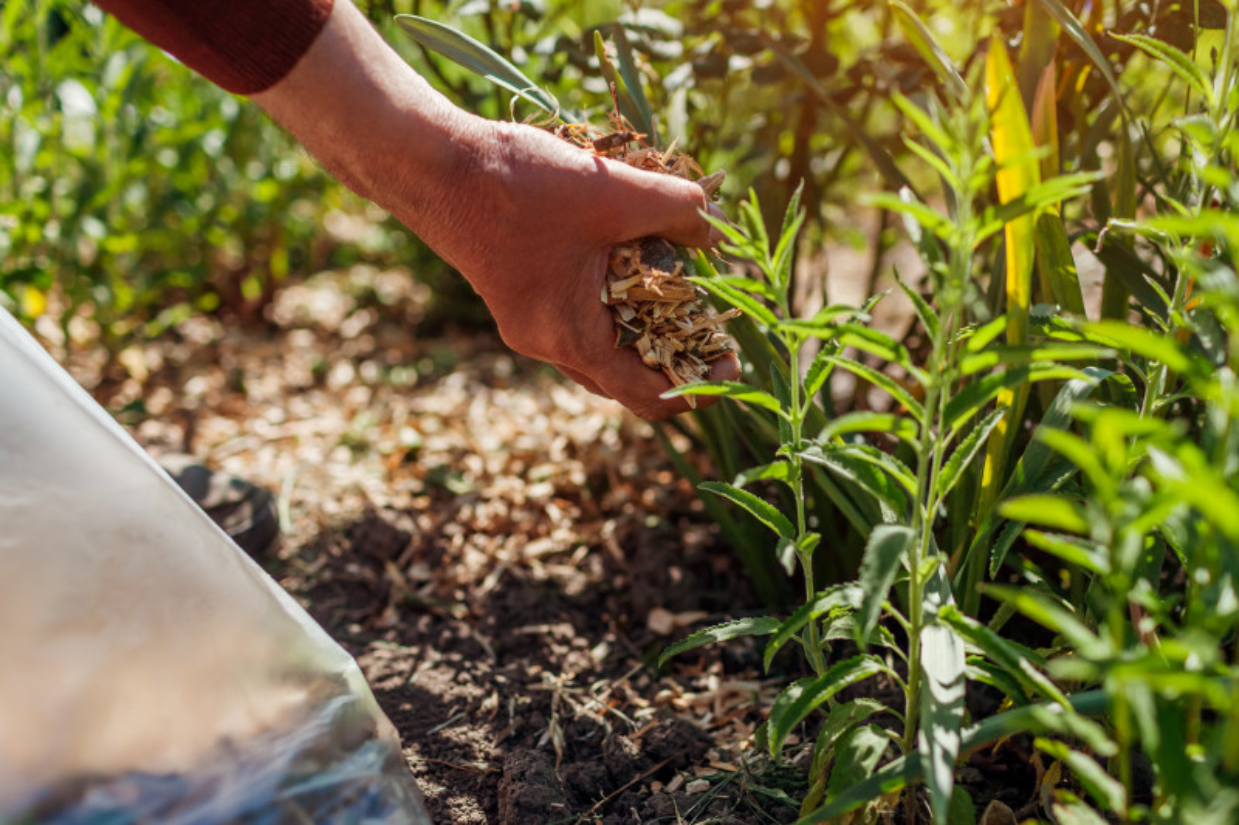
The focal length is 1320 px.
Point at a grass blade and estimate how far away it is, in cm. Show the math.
Pixel: (476, 59)
Edges: (397, 14), (558, 106)
Size in the image = sqrt((558 - 397)^2 + (106 - 14)^2) = 185 px
Actual size ≈ 9.6 cm
Distance = focal length * actual size / size in the image = 1320 * 9.6 / 185 = 68.5 cm
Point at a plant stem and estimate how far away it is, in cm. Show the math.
Pixel: (799, 500)
Edges: (790, 336), (818, 674)
Size in the image = sqrt((818 - 790)^2 + (674 - 336)^2) = 339 px
Actual size ≈ 15.2 cm
Distance = focal length * actual size / size in the image = 1320 * 15.2 / 339 = 59.2 cm
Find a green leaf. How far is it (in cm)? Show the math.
Pixel: (914, 765)
Edges: (796, 821), (1100, 691)
Size in the image = sqrt((1100 - 796)^2 + (821 - 691)^2) = 331 px
Actual size ≈ 13.0 cm
Distance = focal length * actual size / size in the image = 1320 * 13.0 / 331 = 51.8 cm
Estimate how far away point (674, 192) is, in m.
0.634
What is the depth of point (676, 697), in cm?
73.5
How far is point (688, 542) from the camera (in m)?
0.869
